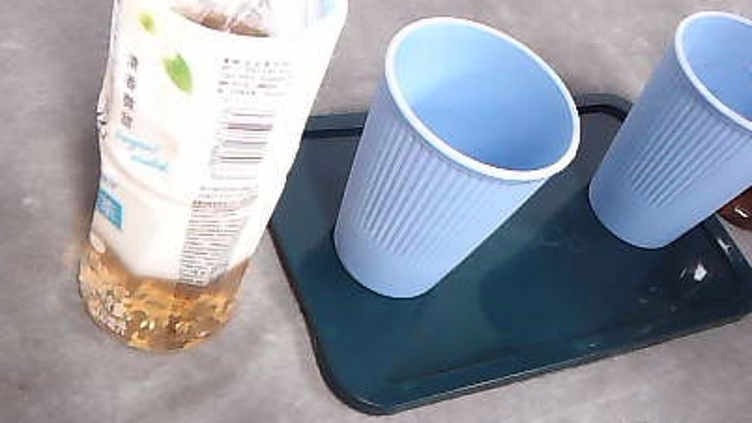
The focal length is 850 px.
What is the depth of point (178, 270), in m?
0.29
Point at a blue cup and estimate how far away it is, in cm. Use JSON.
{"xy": [472, 120], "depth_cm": 37.8}
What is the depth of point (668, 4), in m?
0.62
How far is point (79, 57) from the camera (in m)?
0.41
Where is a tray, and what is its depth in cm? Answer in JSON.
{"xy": [552, 294], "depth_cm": 42.4}
